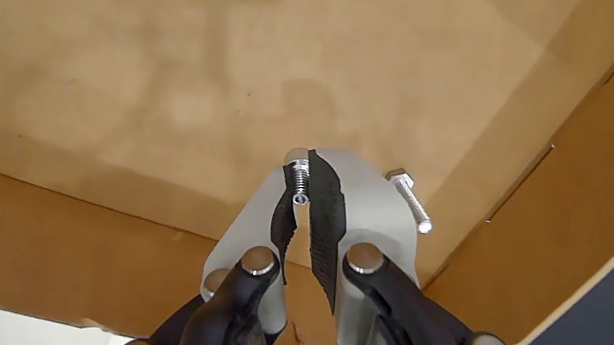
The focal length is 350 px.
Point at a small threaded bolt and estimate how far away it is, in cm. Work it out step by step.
Position in the image: (298, 158)
Endpoints: (295, 148), (299, 205)
Span in the image = sqrt((299 - 295)**2 + (205 - 148)**2) = 57 px
Actual span ~ 2.1 cm
Distance = focal length * actual span / span in the image = 350 * 2.1 / 57 = 12.9 cm
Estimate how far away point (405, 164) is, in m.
0.18
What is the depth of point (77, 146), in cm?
15.4
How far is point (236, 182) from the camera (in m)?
0.17
